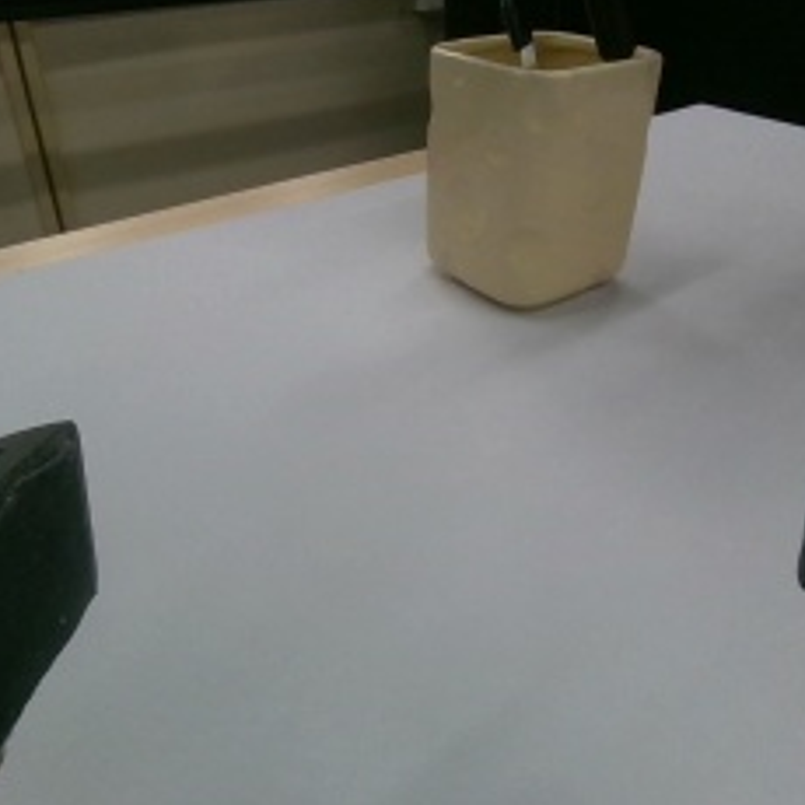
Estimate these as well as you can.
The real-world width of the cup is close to 3.8 inches.
